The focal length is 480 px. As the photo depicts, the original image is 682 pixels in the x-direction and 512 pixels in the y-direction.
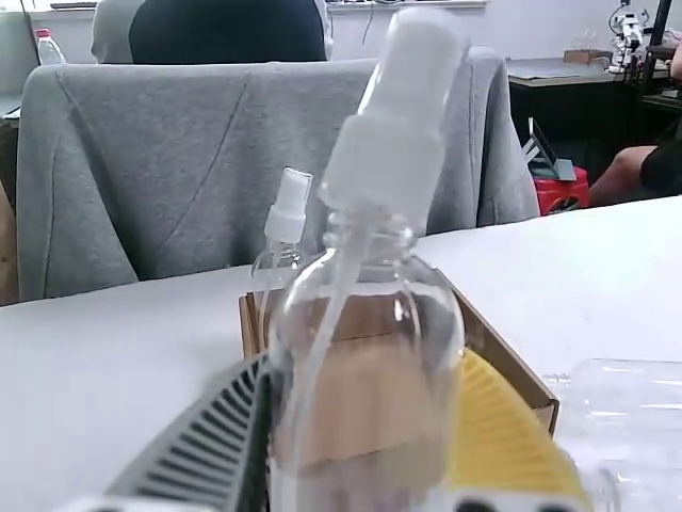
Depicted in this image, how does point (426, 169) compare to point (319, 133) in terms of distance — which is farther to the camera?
point (319, 133)

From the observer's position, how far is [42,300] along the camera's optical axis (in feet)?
1.483

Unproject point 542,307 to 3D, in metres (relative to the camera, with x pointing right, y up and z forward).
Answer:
(0.165, -0.041, 0.396)

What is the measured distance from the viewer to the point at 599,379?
0.322 metres

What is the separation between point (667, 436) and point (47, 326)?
1.488 ft

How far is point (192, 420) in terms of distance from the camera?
3.71 inches

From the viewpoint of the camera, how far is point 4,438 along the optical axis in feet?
0.978

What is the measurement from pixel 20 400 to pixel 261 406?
0.311 m

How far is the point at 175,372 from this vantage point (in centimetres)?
34.5

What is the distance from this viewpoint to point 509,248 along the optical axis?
490 millimetres

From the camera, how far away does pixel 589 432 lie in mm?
284

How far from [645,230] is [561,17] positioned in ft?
6.629

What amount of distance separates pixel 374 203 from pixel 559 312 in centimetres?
35.0

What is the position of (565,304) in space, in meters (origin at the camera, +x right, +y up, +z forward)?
(0.184, -0.039, 0.399)

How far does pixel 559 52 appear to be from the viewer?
2.192 meters

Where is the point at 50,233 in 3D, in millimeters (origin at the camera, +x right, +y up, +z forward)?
(-254, 21, 421)

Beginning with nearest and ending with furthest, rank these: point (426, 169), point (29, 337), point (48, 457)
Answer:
point (426, 169) → point (48, 457) → point (29, 337)

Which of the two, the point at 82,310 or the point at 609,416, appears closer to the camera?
the point at 609,416

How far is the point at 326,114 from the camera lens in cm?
44.0

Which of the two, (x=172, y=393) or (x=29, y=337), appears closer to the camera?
(x=172, y=393)

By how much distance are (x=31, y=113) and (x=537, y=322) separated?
1.429 feet

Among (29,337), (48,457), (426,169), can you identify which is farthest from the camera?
(29,337)

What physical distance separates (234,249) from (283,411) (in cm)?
38.8
